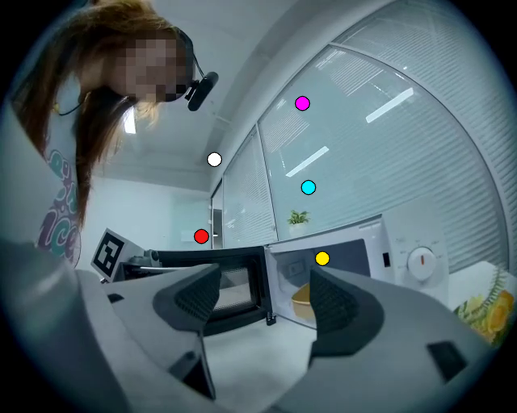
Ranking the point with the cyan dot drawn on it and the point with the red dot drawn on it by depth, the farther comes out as the point with the red dot drawn on it.
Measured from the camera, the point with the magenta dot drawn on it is 2.3 feet away.
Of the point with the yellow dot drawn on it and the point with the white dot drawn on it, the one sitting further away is the point with the white dot drawn on it.
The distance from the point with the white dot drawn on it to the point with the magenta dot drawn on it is 8.3 feet.
